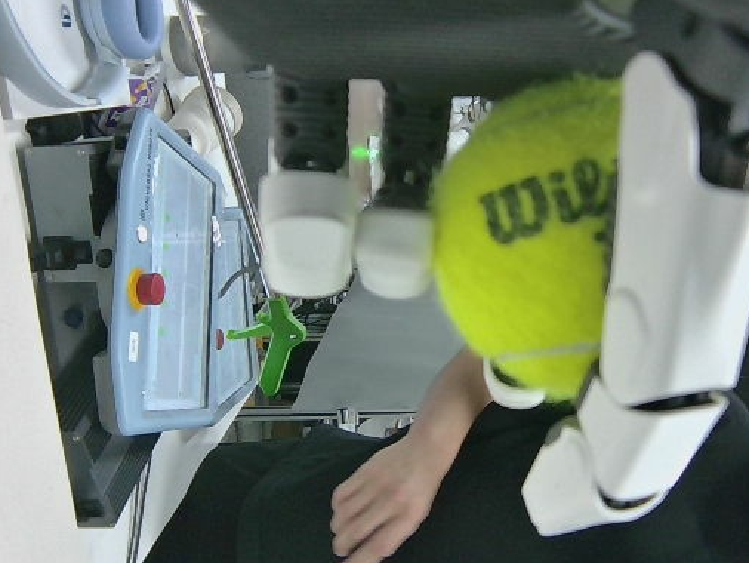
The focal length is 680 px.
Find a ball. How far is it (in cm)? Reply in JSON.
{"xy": [526, 196], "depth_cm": 10.8}
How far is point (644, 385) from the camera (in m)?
0.092
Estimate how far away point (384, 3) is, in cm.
8.5
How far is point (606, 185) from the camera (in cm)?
10.5
